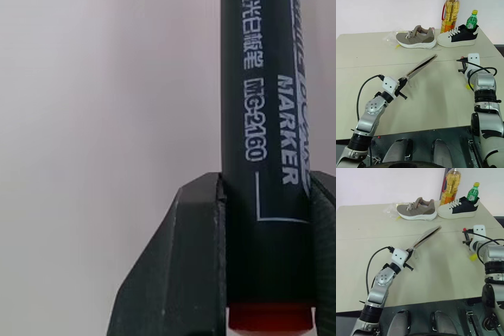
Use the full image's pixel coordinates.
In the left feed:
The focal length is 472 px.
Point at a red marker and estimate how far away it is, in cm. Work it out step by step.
Location: (266, 91)
Edge pixels: (221, 104), (307, 100)
Size in the image = sqrt((307 - 221)^2 + (104 - 100)^2) = 86 px
Actual size ≈ 1.7 cm
Distance from the camera = focal length * actual size / size in the image = 472 * 1.7 / 86 = 9.3 cm
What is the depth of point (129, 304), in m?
0.06
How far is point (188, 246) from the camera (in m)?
0.07
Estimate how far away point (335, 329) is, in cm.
7.0
